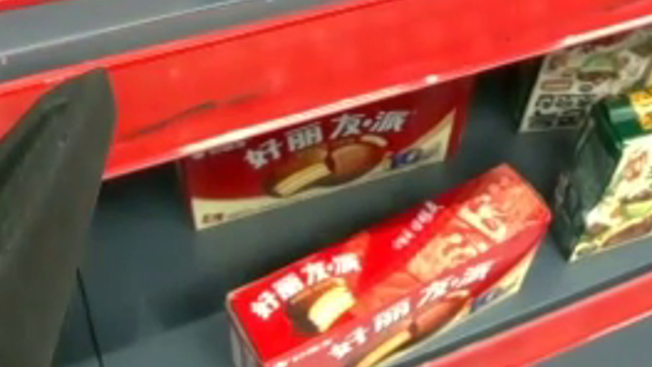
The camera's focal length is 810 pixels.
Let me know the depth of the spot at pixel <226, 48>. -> about 24.9 cm
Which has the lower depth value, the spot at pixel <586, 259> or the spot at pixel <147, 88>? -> the spot at pixel <147, 88>
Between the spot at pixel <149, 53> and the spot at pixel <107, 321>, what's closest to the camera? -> the spot at pixel <149, 53>
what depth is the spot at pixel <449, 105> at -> about 61.8 cm
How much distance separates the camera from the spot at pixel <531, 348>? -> about 59.6 cm
